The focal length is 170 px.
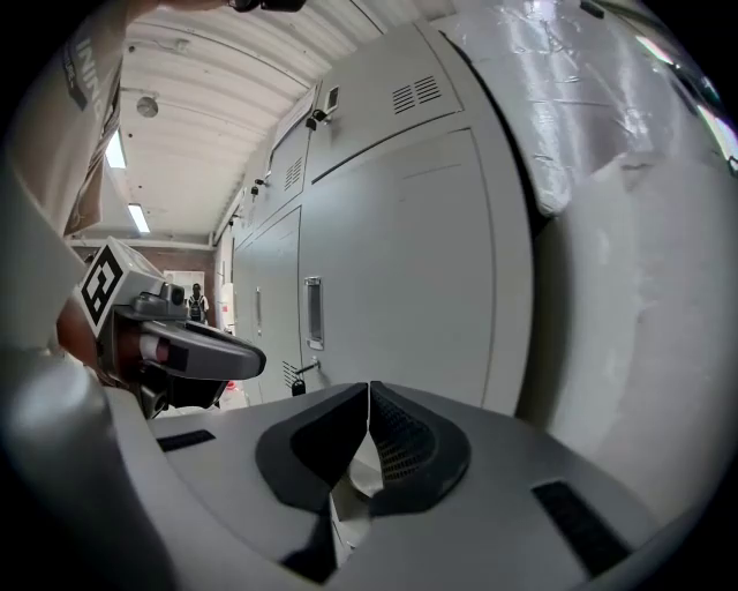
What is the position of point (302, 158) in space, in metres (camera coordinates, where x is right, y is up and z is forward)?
(-0.144, 0.288, 0.297)

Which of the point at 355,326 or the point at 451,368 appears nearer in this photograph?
the point at 451,368

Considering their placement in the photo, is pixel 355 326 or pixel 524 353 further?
pixel 355 326

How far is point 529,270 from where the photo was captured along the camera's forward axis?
0.114 metres

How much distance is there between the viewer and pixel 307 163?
28.6 cm

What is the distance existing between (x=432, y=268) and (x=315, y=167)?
283 millimetres

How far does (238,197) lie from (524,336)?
133.51 inches

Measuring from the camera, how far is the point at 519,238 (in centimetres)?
11.6

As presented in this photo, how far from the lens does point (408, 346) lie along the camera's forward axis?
0.600ft

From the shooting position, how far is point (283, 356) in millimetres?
358

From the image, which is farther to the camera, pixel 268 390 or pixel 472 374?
pixel 268 390

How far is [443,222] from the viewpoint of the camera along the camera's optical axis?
0.154 metres

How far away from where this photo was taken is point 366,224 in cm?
20.8

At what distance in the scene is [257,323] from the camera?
0.456 meters

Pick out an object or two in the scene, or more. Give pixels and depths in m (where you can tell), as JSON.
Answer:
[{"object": "locker door", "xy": [398, 277], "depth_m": 0.187}, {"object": "padlock", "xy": [299, 387]}, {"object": "handle", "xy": [310, 313], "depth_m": 0.282}]

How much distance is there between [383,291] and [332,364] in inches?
5.71

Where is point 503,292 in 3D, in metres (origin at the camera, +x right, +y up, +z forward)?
(0.112, 0.003, 0.128)

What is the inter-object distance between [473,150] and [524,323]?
6.60 inches
